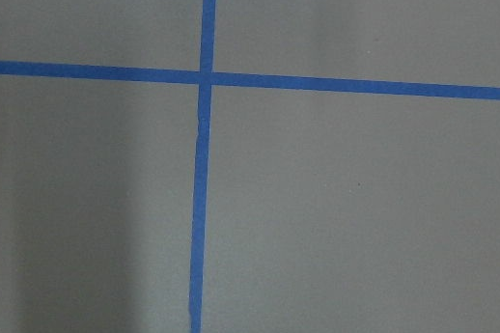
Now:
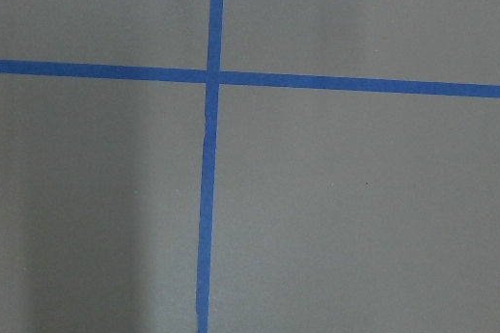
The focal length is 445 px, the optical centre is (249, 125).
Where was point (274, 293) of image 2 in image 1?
[267, 294]
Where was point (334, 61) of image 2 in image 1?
[327, 62]
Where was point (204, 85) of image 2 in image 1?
[196, 86]
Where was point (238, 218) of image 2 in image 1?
[231, 219]
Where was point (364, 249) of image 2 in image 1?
[357, 250]
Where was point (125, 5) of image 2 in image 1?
[117, 6]
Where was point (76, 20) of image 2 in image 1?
[68, 21]
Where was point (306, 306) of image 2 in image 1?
[299, 307]
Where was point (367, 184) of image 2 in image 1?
[359, 185]
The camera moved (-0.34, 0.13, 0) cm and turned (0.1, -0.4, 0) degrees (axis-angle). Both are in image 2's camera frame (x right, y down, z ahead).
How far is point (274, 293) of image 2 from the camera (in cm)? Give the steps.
Match in image 1: (267, 294)
Lens distortion: small
Without the rotation = (267, 294) rotated by (-0.1, 0.4, 0) degrees = (270, 295)
Parallax in x = 270 - 274 = -4 px, too small to triangulate
Depth ≈ 35.0 cm
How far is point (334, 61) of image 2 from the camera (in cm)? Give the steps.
Match in image 1: (327, 62)
Lens distortion: small
Without the rotation = (327, 62) rotated by (-0.1, 0.4, 0) degrees = (330, 63)
Parallax in x = 330 - 334 = -4 px, too small to triangulate
Depth ≈ 34.7 cm
